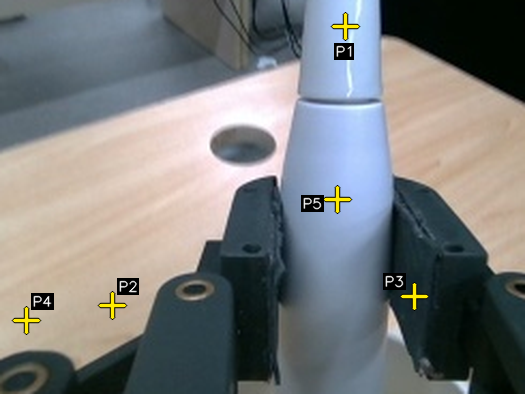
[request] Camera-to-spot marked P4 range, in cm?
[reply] 24.1 cm
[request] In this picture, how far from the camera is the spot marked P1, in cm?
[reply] 8.5 cm
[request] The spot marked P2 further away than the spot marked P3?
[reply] Yes
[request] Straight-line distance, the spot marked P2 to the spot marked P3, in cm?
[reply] 20.0 cm
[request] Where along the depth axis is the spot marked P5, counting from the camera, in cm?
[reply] 8.8 cm
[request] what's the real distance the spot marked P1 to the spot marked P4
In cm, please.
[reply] 22.6 cm
